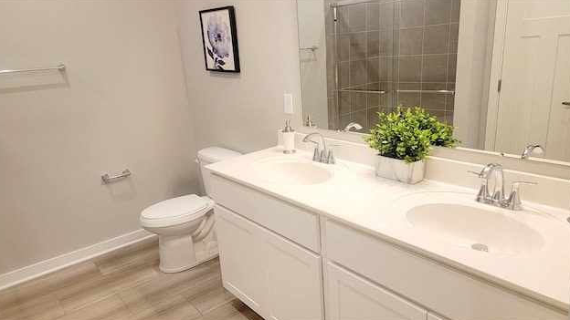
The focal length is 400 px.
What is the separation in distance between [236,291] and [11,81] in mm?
1895

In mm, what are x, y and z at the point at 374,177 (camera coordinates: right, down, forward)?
(395, 76, 1748)

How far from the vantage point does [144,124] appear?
3043mm

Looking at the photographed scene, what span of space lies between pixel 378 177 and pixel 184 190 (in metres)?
2.09

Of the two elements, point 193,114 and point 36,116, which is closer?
point 36,116

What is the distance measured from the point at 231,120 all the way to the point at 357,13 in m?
1.23

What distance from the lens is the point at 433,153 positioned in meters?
1.68

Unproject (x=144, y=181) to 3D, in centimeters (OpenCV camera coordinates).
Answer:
(-110, 17, 311)

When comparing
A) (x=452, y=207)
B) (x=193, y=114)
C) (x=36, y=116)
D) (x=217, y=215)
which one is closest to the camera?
(x=452, y=207)

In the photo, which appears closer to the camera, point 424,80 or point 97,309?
point 424,80

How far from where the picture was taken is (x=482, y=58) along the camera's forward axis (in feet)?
4.78

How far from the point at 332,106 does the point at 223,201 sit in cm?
76

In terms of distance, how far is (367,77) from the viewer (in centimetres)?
189

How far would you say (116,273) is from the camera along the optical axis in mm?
2708

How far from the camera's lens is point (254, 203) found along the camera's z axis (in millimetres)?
1820

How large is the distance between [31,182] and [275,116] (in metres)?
1.68

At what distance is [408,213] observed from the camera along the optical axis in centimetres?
140

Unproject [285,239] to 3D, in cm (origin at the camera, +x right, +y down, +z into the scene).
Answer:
(0, 34, 170)

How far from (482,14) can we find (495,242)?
0.82m

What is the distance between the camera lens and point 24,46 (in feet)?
8.07

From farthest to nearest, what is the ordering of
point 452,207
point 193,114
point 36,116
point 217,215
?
point 193,114
point 36,116
point 217,215
point 452,207

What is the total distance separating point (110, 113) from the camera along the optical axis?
2.86 metres
